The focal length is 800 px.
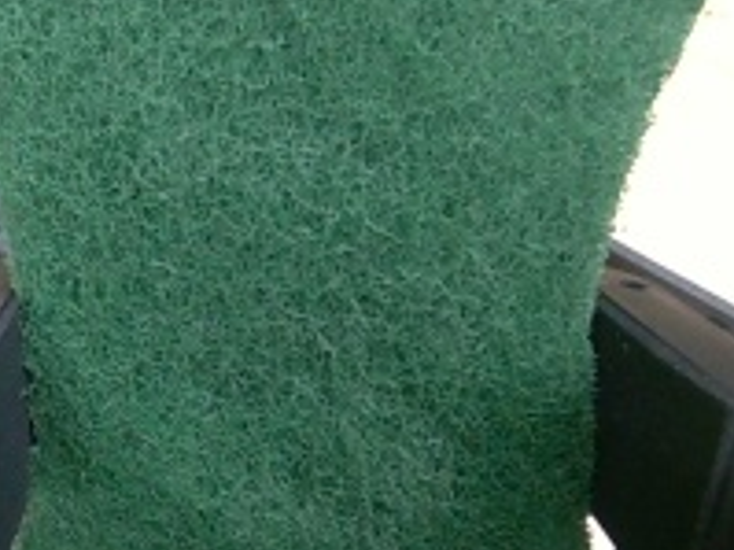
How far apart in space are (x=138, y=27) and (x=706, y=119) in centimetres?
21.2

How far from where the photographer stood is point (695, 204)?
0.240 metres

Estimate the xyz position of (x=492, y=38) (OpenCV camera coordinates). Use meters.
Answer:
(0.011, -0.021, 0.075)

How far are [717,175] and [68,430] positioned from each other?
0.700ft

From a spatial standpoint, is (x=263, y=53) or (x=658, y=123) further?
(x=658, y=123)

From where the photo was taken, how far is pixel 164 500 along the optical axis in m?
0.078

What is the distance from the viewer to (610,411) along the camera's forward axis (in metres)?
0.087

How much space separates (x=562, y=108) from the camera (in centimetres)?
7.8

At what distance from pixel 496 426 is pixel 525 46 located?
0.036 m

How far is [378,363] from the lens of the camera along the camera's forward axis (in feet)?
0.256

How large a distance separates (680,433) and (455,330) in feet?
0.071

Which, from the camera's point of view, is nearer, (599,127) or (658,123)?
(599,127)

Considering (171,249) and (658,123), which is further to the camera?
(658,123)

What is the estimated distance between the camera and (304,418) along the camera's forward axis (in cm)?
7.8

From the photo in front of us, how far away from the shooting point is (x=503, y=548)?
8.3 cm

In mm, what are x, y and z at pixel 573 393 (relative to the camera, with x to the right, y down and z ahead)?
(20, 12, 85)

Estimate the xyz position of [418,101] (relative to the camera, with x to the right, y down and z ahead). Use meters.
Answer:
(0.004, -0.016, 0.075)

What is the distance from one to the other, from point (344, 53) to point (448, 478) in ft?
0.137

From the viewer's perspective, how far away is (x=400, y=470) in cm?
8.0

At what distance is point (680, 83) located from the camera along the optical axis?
0.819 feet
